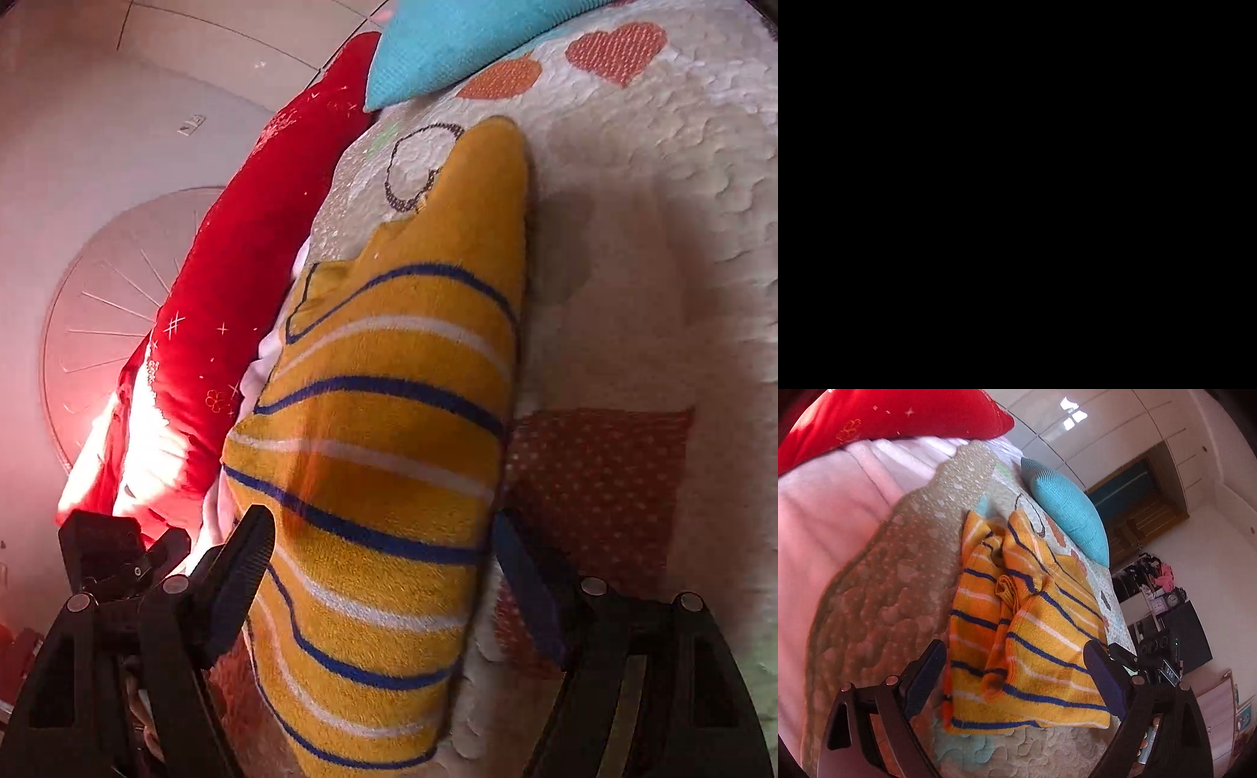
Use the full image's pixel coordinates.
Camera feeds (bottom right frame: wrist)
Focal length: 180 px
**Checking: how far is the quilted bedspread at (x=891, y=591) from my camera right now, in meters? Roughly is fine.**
It's 0.11 m away.

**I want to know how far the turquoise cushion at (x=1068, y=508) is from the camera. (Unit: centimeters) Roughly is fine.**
48 cm.

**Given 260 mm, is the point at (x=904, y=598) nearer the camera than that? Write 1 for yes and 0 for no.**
1

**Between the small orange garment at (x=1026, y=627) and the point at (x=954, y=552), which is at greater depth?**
I think the point at (x=954, y=552).

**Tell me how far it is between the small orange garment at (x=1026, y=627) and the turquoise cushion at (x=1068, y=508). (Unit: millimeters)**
Around 461 mm, point to point.

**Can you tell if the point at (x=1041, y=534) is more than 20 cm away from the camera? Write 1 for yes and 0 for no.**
1

